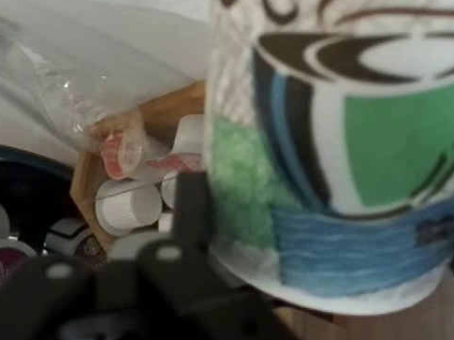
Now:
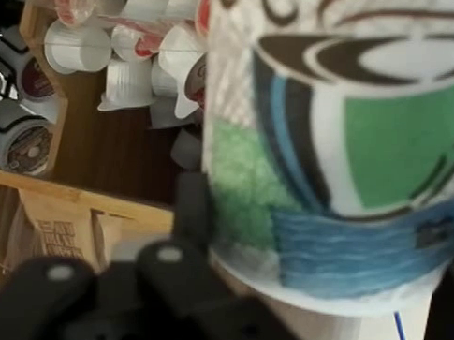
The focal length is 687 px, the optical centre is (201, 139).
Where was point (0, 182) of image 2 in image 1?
out of view
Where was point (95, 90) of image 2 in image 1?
hidden
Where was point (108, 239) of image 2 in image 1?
out of view
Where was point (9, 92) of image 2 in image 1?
hidden
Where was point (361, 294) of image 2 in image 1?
moved
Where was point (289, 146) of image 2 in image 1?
moved
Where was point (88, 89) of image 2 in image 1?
hidden
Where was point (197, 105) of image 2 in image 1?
hidden
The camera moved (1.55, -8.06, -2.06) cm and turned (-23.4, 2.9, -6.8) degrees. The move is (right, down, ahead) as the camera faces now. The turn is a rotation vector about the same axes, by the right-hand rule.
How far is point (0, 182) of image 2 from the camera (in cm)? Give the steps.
In image 1: out of view, so can't triangulate
Estimated depth ≈ 40.0 cm
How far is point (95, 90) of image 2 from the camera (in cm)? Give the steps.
In image 1: hidden, so can't triangulate
Estimated depth ≈ 44.6 cm
